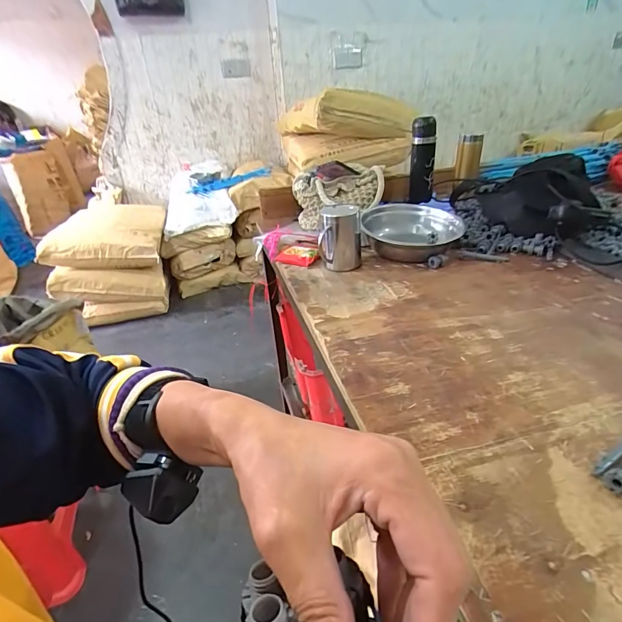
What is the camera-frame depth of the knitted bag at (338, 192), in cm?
104.5
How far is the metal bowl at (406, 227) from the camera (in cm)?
87.4
